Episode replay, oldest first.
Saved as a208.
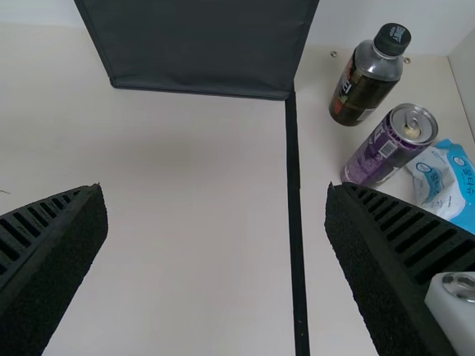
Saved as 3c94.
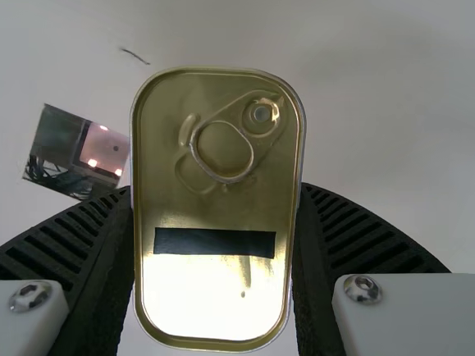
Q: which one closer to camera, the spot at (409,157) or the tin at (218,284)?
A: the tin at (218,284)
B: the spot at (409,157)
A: A
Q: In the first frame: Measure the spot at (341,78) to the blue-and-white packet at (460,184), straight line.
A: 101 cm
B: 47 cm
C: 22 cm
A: C
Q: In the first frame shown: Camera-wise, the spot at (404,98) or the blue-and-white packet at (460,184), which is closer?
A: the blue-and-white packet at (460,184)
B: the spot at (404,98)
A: A
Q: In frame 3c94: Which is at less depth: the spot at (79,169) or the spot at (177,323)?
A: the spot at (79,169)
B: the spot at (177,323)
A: B
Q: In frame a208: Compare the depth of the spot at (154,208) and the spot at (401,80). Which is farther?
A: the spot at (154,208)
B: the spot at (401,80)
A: B
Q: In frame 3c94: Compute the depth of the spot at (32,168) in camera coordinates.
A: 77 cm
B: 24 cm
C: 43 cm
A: B
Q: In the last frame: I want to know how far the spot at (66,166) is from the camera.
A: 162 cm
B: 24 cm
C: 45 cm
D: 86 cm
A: B
